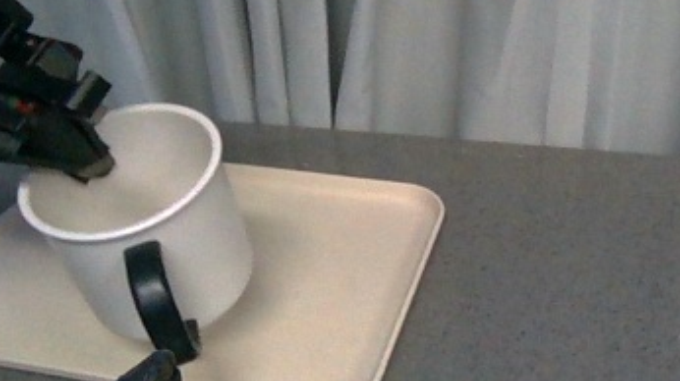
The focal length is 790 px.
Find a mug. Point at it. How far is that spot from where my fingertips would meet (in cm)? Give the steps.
Where the fingertips would meet: at (502, 379), depth: about 10.0 cm
Mug: at (150, 238), depth: about 36.5 cm
Forward = object depth - fingertip depth = 36.5 - 10.0 = 26.5 cm
Right of the fingertips: about -14.4 cm
Down from the fingertips: about -0.6 cm
Total distance = sqrt(forward^2 + right^2 + down^2) = sqrt(26.5^2 + (-14.4)^2 + (-0.6)^2) = 30.2 cm
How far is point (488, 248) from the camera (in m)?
0.532
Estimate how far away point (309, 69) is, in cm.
64.9
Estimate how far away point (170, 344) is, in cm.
38.0
